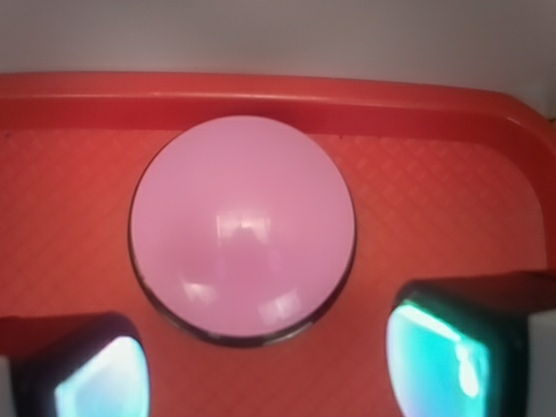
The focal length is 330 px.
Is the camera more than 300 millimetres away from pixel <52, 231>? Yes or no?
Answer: no
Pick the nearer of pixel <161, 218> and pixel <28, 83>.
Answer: pixel <161, 218>
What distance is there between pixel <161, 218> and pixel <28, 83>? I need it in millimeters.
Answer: 88
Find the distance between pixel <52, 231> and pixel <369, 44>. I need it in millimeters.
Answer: 143
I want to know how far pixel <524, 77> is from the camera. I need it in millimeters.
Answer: 129
